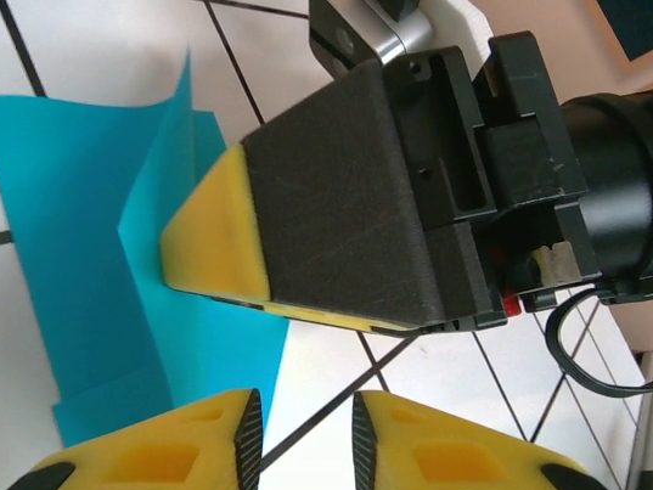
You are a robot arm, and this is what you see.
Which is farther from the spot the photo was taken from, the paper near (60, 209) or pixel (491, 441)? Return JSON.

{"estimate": "paper near (60, 209)"}

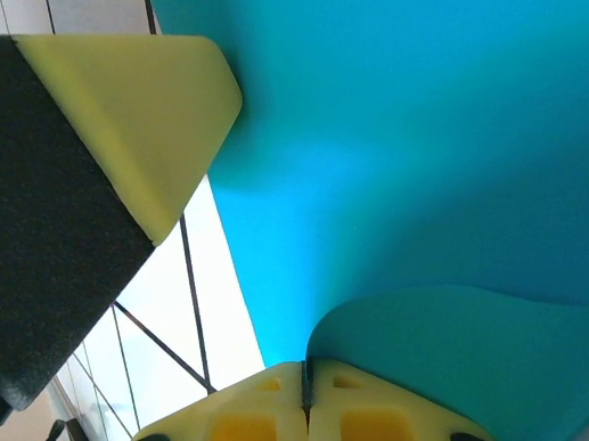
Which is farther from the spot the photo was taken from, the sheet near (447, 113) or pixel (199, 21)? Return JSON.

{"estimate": "pixel (199, 21)"}

